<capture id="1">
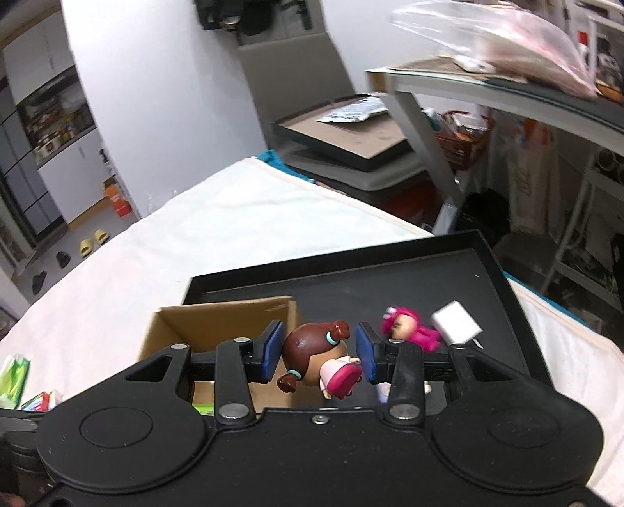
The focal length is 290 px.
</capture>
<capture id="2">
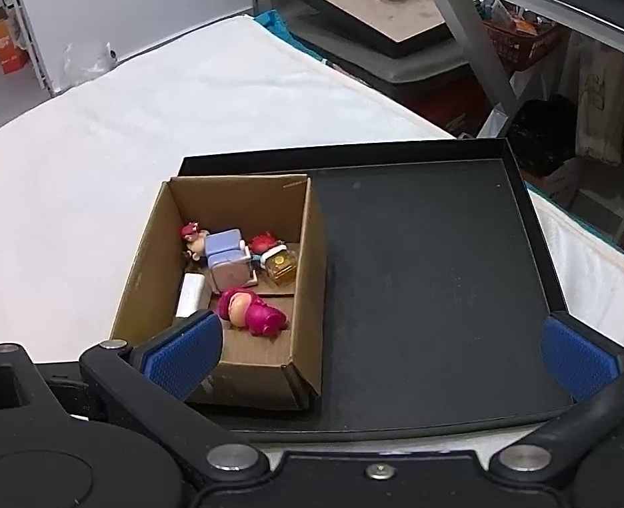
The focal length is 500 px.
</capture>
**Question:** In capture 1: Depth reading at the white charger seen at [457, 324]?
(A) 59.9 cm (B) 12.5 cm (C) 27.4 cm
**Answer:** (C) 27.4 cm

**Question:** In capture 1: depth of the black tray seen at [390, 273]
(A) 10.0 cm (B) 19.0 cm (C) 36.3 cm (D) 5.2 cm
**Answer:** (C) 36.3 cm

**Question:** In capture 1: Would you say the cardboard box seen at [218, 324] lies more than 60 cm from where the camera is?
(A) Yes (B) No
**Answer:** (B) No

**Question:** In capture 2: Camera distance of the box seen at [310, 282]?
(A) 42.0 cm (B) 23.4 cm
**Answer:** (A) 42.0 cm

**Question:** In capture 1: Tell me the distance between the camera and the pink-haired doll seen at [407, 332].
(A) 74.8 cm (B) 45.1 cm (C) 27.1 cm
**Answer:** (C) 27.1 cm

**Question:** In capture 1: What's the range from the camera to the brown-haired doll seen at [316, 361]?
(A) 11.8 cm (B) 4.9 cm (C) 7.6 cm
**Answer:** (A) 11.8 cm

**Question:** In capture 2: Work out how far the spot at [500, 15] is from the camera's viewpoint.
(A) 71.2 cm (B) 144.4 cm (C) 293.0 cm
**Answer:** (A) 71.2 cm

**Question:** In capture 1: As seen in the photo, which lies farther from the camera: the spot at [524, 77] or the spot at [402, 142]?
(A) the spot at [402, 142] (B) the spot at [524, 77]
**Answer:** (A) the spot at [402, 142]

